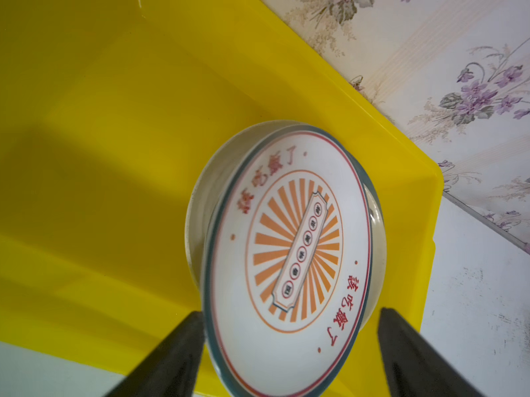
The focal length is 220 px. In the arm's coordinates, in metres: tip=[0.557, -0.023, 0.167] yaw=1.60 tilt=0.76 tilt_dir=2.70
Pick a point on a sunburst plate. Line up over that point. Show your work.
Sunburst plate: at (295, 246)
Going straight down, the gripper lands at: (259, 299)
Error right in the picture ≈ 0.031 m
Error up in the picture ≈ 0.029 m
Picture right, in the arm's axes = (cos(yaw), sin(yaw)) = (cos(1.60), sin(1.60)) = (-0.029, 1.000)
Picture up, in the arm's axes = (-sin(yaw), cos(yaw)) = (-1.000, -0.029)
Move = error right × picture right + error up × picture up = 0.031 × (-0.029, 1.000) + 0.029 × (-1.000, -0.029) = (-0.030, 0.030) m
Target = tip + move = (0.557, -0.023) + (-0.030, 0.030) = (0.527, 0.007) m
Distance to move = √((-0.030)² + 0.030²) = 0.042 m
Lined up before the move (within 0.02 m)? 0.042 ≥ 0.02, so no
